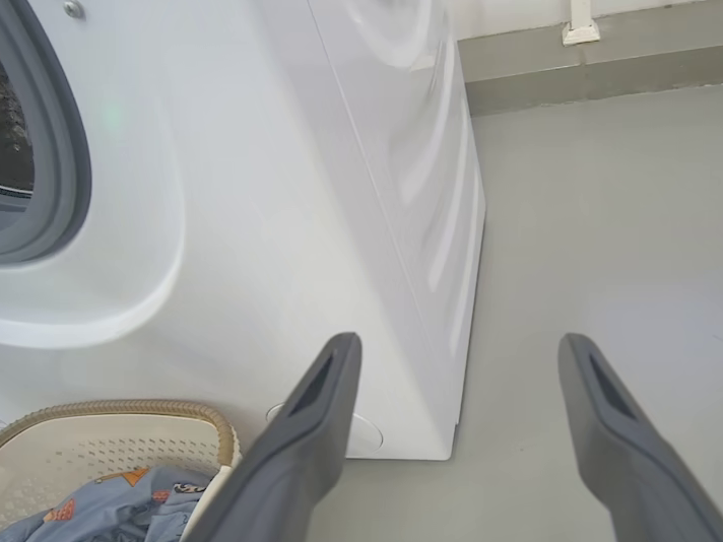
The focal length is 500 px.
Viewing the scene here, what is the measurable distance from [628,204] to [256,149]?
594 mm

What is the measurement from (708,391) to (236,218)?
446 millimetres

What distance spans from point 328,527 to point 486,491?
150 mm

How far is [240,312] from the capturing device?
364 mm

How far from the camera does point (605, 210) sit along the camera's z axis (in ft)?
2.220

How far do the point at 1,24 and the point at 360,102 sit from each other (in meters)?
0.180

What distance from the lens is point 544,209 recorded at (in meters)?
0.726

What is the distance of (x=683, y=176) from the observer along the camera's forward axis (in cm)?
68.0

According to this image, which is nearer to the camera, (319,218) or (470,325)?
(319,218)

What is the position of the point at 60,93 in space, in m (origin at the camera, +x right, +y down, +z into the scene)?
(-0.160, -0.095, 0.294)

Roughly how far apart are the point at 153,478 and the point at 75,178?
287mm

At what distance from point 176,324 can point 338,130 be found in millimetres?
202

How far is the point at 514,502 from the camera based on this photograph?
431mm

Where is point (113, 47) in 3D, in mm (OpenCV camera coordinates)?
(-117, -107, 259)

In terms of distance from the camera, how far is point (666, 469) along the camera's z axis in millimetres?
66

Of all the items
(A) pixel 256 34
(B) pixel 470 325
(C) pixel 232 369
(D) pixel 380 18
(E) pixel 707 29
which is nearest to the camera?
(A) pixel 256 34

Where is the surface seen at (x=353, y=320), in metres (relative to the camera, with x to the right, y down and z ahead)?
(-0.004, 0.033, 0.340)

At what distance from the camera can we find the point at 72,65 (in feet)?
0.907

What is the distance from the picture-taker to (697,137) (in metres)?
0.738

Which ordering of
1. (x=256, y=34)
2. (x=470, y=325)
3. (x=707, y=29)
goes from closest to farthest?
1. (x=256, y=34)
2. (x=470, y=325)
3. (x=707, y=29)

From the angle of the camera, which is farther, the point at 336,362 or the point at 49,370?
the point at 49,370

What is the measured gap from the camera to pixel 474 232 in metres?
0.647

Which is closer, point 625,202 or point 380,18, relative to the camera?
point 380,18
